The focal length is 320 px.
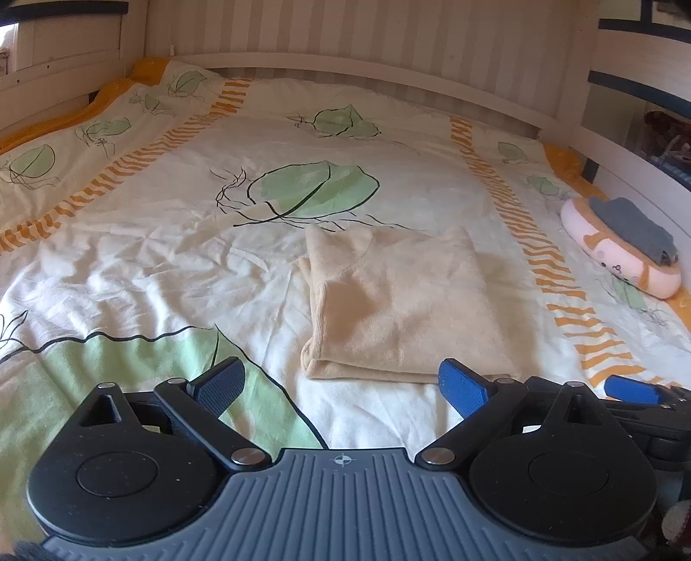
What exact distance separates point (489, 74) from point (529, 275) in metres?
1.093

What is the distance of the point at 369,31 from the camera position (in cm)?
93.9

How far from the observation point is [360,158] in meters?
0.702

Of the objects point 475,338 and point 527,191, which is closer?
point 475,338

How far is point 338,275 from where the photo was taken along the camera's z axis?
28.7cm

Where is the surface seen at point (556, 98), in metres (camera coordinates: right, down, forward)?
(0.968, -0.854, 1.016)

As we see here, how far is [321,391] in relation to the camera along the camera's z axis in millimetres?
236

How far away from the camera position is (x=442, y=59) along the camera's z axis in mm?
992

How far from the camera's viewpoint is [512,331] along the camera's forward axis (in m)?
0.319

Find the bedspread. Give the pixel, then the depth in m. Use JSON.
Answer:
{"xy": [143, 268], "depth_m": 0.313}

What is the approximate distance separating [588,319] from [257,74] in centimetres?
129.8

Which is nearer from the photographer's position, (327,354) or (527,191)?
(327,354)

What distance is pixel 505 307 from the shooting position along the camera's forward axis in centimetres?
35.2

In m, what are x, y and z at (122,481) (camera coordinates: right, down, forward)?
(-0.042, 0.037, 0.042)

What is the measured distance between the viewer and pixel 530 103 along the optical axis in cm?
105.6

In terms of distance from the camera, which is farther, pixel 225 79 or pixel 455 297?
pixel 225 79

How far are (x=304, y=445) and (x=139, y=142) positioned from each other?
0.816 meters

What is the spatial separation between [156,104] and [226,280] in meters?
0.866
